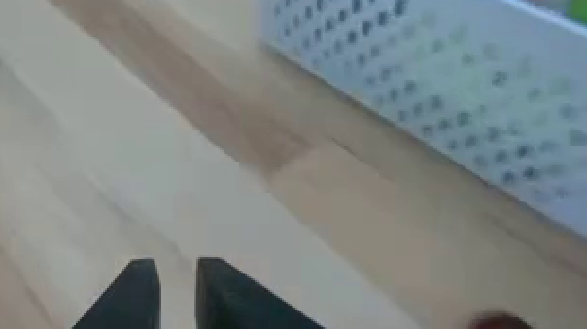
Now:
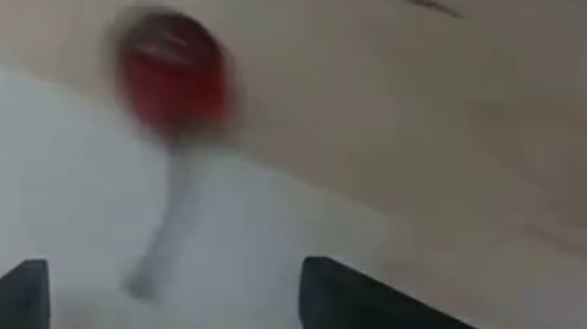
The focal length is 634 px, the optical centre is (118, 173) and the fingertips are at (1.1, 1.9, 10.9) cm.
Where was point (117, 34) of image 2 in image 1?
[479, 319]
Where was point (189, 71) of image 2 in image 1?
out of view
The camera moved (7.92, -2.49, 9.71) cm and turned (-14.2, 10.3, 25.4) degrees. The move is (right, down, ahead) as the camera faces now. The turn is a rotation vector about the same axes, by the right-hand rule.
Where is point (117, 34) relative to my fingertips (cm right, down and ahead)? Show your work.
In image 1: (479, 319)
Lens distortion: small
Corrected for the turn = (479, 319) rotated by (14.2, -10.3, -25.4) degrees = (336, 28)
Disparity in x = 336 - 117 = 219 px
Pixels from centre = 336 - 118 = 218 px
Depth = (focal length * move right - pixels from centre * move ahead) / disparity = (634 * 7.92 - 218 * 9.71) / 219 = (5021.28 - 2116.78) / 219 = 2904.5 / 219 = 13.3 cm
Right of the camera = (x - centre x) * depth / focal length = (117 - 118) * 13.3 / 634 = 0.0 cm
Down from the camera = (y - centre y) * depth / focal length = (34 - 173) * 13.3 / 634 = -2.9 cm
Offset = (right, down, depth) - fingertips = (0.0, -2.9, 13.3) - (1.1, 1.9, 10.9) = (-1.1, -4.8, 2.4) cm
Would the fingertips close on that exact spot? no
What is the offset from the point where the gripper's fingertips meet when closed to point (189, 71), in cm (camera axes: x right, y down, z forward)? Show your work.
In image 1: out of view, so can't triangulate
Estimated depth ~ 11.8 cm
Right of the camera = (x - centre x) * depth / focal length = (189 - 118) * 11.8 / 634 = 1.3 cm
Down from the camera = (y - centre y) * depth / focal length = (71 - 173) * 11.8 / 634 = -1.9 cm
Offset = (right, down, depth) - fingertips = (1.3, -1.9, 11.8) - (1.1, 1.9, 10.9) = (0.2, -3.8, 0.9) cm
Would the fingertips close on that exact spot? no
